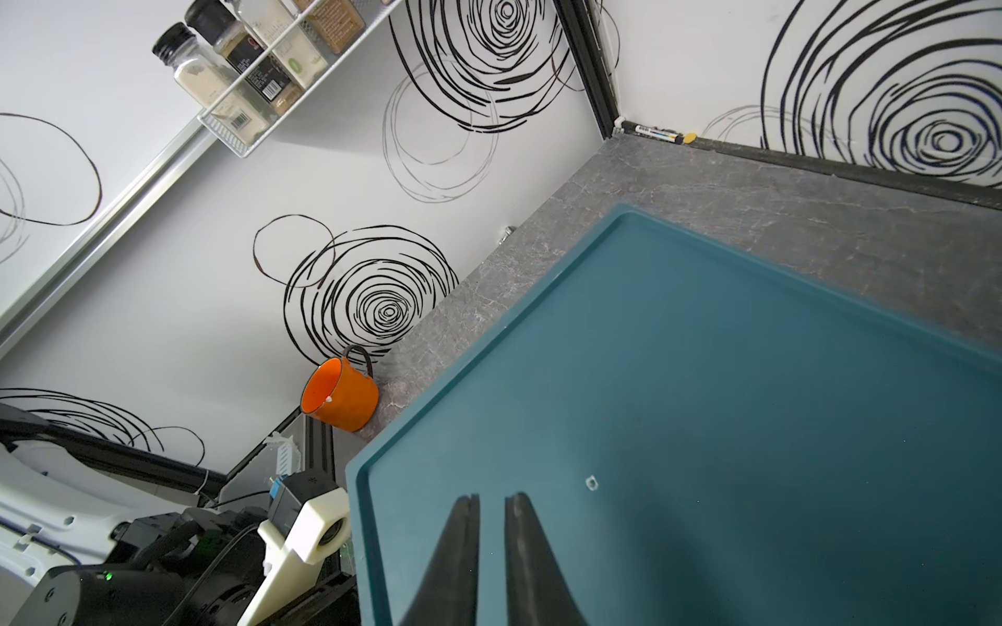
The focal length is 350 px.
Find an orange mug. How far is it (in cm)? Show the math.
Position in the image: (339, 400)
Edges: (315, 371), (378, 400)
Apparent span = √((378 − 315)² + (400 − 371)²) = 69 px
Real span ≈ 11.1 cm
Depth = focal length × real span ÷ apparent span = 350 × 11.1 ÷ 69 = 56.3 cm
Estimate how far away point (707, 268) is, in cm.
14.2
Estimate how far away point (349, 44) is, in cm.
40.9
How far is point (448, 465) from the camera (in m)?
0.159
